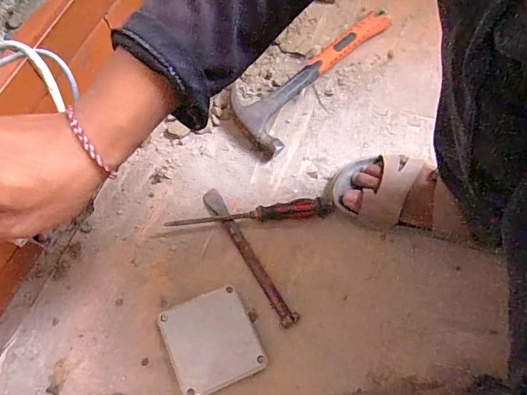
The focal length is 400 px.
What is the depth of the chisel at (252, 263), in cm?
52.6
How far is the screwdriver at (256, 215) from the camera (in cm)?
54.5
